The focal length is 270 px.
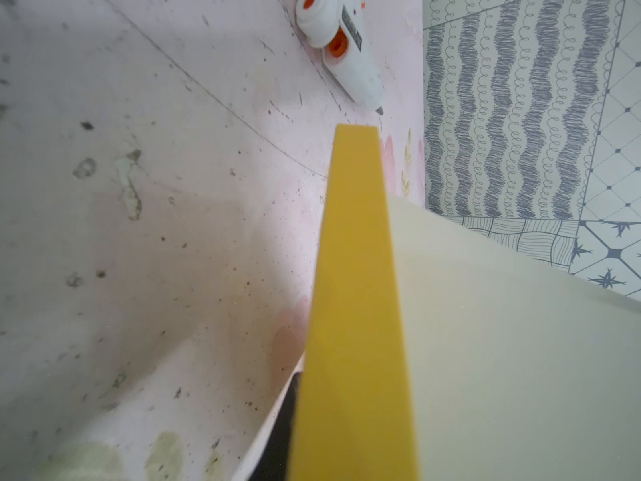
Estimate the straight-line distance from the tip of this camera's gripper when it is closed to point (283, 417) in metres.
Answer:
0.024

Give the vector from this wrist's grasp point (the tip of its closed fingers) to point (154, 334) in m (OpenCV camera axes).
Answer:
(-0.061, -0.016, 0.003)

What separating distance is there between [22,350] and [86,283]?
0.064ft

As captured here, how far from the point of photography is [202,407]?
0.119m

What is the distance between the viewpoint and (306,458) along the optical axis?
0.029 m

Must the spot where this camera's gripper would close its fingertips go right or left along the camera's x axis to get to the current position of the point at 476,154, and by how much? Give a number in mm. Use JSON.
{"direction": "right", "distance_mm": 316}

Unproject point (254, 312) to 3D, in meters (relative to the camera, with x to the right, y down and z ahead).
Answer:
(-0.035, 0.035, 0.142)

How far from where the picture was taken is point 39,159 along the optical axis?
7.0cm

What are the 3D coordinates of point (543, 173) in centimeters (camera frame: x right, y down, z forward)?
(41.9, -11.8, 50.1)

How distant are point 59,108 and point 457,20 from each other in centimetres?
60.8

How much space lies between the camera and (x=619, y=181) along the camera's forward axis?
454mm

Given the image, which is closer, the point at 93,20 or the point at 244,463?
the point at 93,20

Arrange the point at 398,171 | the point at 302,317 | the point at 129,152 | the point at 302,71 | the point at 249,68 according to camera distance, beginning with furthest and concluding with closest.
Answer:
1. the point at 398,171
2. the point at 302,317
3. the point at 302,71
4. the point at 249,68
5. the point at 129,152

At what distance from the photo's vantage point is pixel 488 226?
0.589 metres

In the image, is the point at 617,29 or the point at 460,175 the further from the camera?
the point at 460,175

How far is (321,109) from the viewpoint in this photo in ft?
0.605

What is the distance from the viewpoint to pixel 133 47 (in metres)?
0.086

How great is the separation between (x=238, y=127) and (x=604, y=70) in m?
0.591

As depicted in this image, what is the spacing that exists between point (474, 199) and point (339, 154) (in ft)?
1.983

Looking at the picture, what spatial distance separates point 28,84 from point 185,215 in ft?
0.170

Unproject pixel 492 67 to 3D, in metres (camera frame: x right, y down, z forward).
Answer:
(0.309, -0.290, 0.473)

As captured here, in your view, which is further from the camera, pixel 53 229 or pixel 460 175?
pixel 460 175

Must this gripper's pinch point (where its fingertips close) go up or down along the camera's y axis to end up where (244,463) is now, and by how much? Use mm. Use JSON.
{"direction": "down", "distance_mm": 62}

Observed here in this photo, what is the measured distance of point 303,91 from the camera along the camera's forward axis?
16.5 centimetres

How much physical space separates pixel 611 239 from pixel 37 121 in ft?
2.440

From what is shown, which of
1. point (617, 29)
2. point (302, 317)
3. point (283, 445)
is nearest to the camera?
point (283, 445)

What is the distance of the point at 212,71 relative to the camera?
111mm
